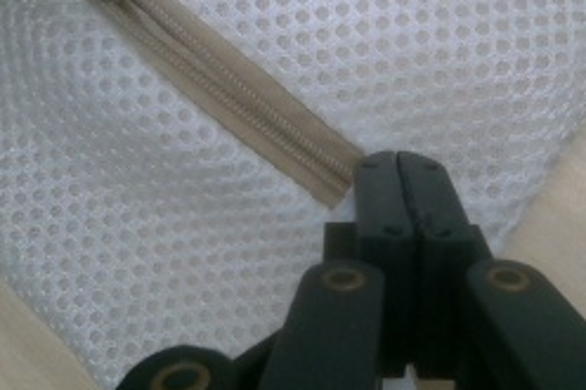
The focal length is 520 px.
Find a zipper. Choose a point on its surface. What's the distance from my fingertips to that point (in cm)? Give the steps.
Where the fingertips would meet: at (389, 192), depth ≈ 11.2 cm
Zipper: at (225, 83), depth ≈ 11.9 cm
Forward = object depth - fingertip depth = 11.9 - 11.2 = 0.7 cm
Right of the fingertips ≈ -3.7 cm
Down from the fingertips ≈ -2.5 cm
Distance = √(forward² + right² + down²) = √(0.7² + (-3.7)² + (-2.5)²) = 4.5 cm
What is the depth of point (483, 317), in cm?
6.0
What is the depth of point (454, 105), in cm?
11.4
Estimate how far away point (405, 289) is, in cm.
7.2
